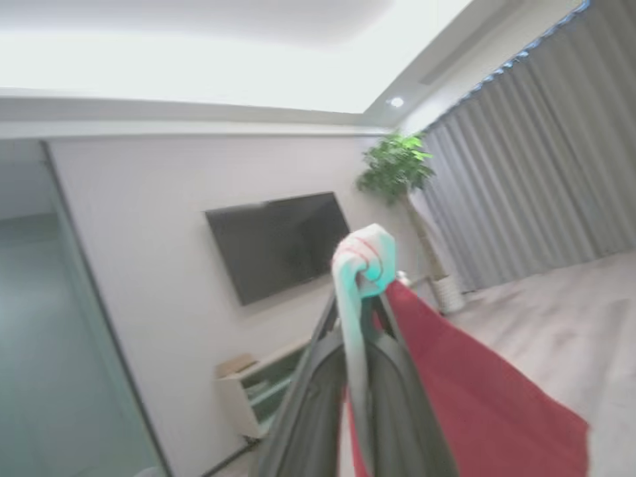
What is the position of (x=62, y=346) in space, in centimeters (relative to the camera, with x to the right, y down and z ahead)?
(-174.4, 73.9, 232.9)

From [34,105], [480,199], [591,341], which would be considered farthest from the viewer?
[480,199]

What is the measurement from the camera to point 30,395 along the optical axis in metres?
2.148

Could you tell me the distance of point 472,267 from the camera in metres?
3.694

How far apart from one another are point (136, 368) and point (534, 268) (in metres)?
3.550

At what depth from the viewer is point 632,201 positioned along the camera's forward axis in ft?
8.128

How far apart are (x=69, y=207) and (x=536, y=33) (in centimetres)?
380.2

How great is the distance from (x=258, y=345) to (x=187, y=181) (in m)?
1.265

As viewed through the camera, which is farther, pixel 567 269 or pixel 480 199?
pixel 480 199

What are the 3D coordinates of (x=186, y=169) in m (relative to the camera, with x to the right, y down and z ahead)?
(-0.934, -0.486, 2.500)

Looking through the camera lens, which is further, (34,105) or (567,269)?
(567,269)

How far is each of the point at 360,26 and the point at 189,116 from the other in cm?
147.6

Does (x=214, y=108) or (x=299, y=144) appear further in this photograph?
(x=299, y=144)

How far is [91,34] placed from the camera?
1.919m

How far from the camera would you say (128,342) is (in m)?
1.923

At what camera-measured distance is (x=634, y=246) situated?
8.219 ft

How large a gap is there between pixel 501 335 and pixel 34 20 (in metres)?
3.083

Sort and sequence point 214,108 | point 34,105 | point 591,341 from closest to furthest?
1. point 591,341
2. point 34,105
3. point 214,108

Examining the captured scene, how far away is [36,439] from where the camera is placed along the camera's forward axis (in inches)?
82.08

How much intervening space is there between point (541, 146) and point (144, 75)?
3.309 m

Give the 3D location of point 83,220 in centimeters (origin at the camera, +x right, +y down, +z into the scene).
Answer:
(-136.4, -10.2, 205.5)

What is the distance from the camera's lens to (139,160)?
2353mm

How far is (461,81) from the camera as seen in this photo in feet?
11.020
